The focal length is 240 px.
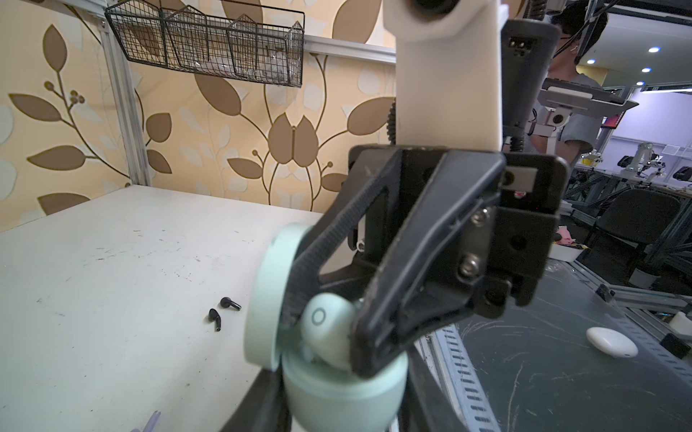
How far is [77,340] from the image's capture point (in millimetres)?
295

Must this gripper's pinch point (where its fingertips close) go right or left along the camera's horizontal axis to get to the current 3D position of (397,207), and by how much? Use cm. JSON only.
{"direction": "right", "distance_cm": 2.7}

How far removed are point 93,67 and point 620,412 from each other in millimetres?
1175

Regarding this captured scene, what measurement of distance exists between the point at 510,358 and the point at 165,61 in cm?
93.1

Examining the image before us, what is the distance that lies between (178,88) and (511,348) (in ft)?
3.113

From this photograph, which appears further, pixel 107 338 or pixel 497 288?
pixel 107 338

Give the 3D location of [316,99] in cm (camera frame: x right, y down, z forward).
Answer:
(-8.0, -30.3, 67.1)

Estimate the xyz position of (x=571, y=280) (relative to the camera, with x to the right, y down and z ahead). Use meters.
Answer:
(0.535, 0.143, 0.571)

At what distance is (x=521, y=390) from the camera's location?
31.4cm

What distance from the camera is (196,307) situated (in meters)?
0.362

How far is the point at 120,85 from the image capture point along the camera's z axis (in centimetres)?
65.4

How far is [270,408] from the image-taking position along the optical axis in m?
0.067

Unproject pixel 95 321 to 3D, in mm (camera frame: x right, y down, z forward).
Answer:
(-332, 131, 319)

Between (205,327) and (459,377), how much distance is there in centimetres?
35.0

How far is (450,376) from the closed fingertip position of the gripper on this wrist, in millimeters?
303

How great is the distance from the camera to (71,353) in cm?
28.1

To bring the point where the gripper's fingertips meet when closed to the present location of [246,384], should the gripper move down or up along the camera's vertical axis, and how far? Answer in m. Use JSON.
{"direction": "down", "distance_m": 0.131}

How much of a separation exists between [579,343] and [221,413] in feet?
1.761

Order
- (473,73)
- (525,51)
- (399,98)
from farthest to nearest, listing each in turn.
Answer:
1. (525,51)
2. (399,98)
3. (473,73)

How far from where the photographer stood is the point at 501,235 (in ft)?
0.344

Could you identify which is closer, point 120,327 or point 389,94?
point 120,327

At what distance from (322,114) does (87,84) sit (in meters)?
0.580

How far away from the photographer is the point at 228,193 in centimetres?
78.5

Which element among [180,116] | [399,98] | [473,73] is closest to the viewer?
[473,73]

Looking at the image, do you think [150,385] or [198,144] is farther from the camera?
[198,144]

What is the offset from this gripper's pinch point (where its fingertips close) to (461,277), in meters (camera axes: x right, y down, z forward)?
(0.048, -0.027, 0.004)

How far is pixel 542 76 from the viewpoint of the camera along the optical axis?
0.493ft
